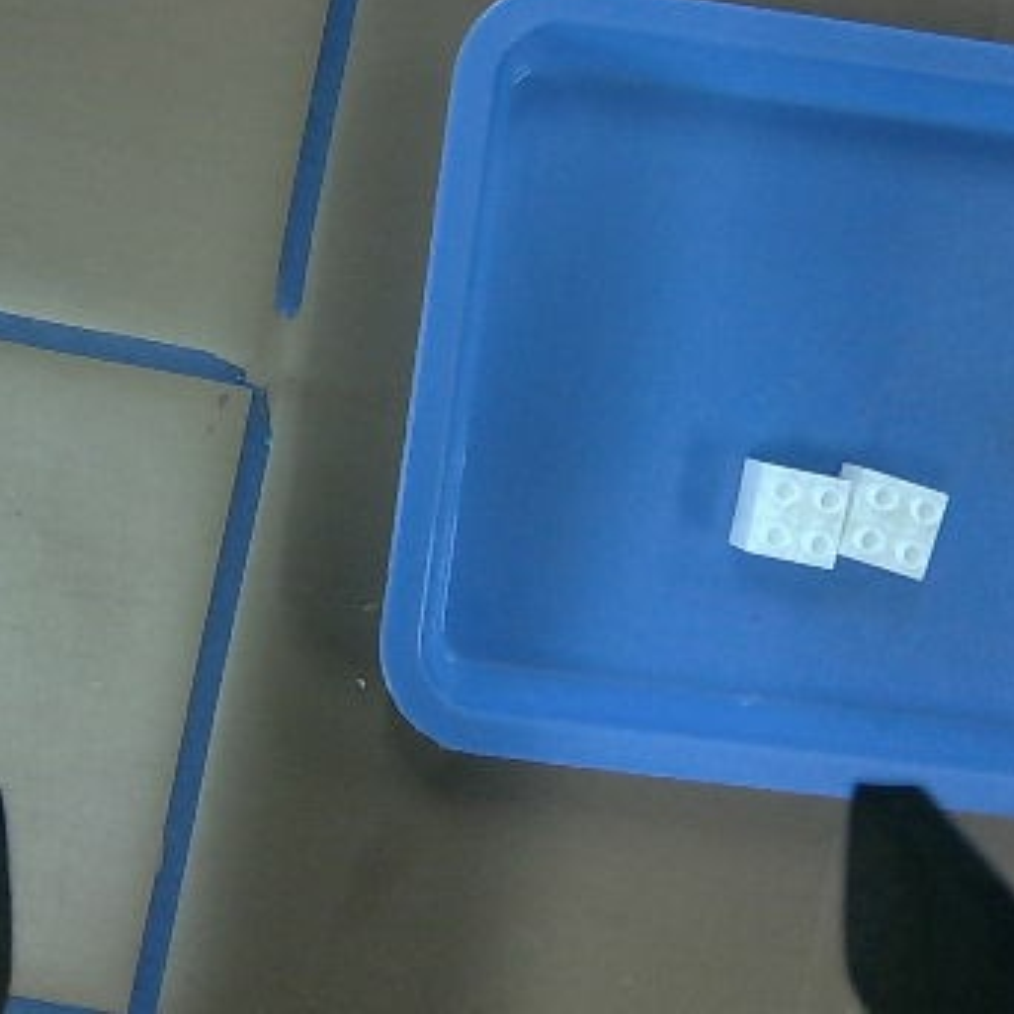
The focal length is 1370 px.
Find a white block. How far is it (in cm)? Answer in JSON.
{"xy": [790, 511], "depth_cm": 48.1}
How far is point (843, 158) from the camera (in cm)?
50.1
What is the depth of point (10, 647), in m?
0.49
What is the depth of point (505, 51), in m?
0.47
